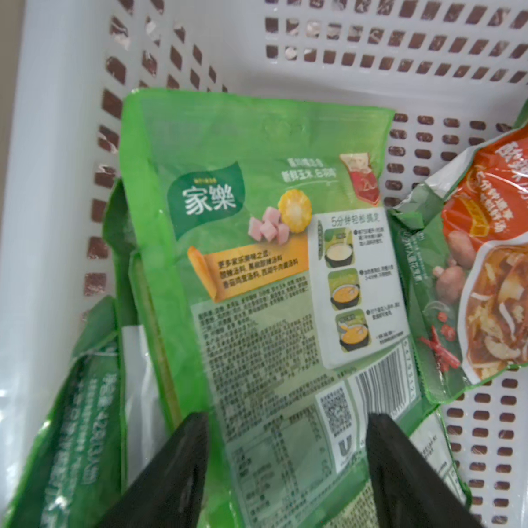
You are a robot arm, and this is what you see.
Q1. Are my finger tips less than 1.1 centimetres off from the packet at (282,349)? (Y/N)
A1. N.

